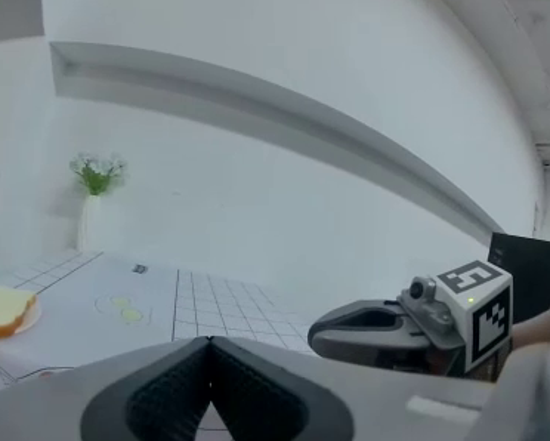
Q1. Tell me how far into the scene point (320, 166) sits, measured from the camera. In cm, please. Round it.
A1. 97 centimeters

Q2. Say the depth of point (370, 292). In cm, please. Round it.
A2. 114 centimeters

Q3. Check whether the camera can see a plant. Answer yes or no.
A3. Yes

